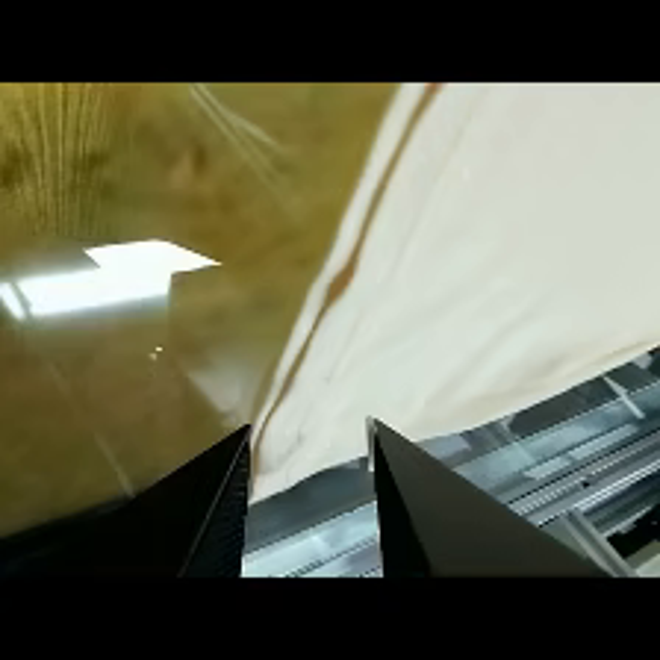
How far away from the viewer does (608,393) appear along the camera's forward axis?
1.277ft

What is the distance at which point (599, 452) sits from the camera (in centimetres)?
47.7

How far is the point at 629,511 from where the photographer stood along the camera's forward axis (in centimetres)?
61.8

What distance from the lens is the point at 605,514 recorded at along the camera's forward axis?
0.588m

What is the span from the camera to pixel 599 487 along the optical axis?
0.478 metres

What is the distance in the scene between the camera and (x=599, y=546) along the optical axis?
1.413 feet
